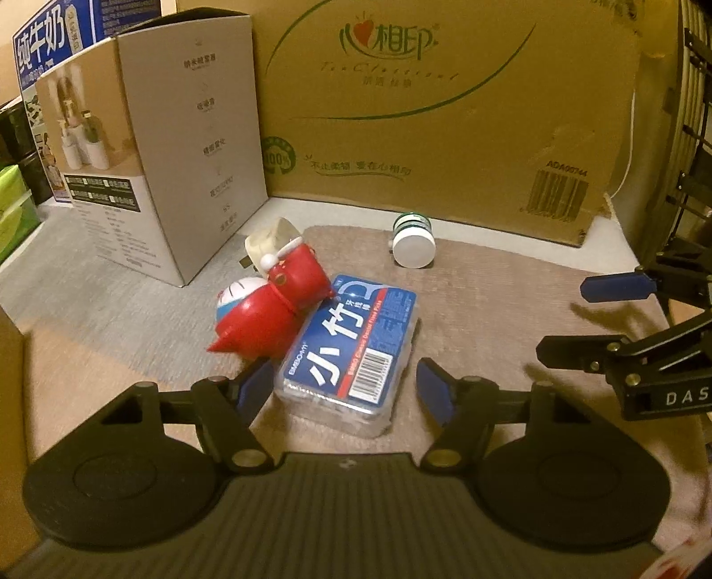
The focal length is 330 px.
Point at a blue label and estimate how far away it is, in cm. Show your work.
Pixel: (345, 356)
Edges: (307, 325), (399, 353)
Size in the image = sqrt((399 - 307)^2 + (353 - 325)^2) = 96 px
True size: about 4.7 cm
Depth = focal length * true size / size in the image = 330 * 4.7 / 96 = 16.2 cm
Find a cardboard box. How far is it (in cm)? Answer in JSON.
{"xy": [488, 113], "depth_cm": 21.1}
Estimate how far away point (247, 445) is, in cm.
6.5
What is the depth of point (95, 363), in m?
0.170
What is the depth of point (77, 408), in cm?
14.4
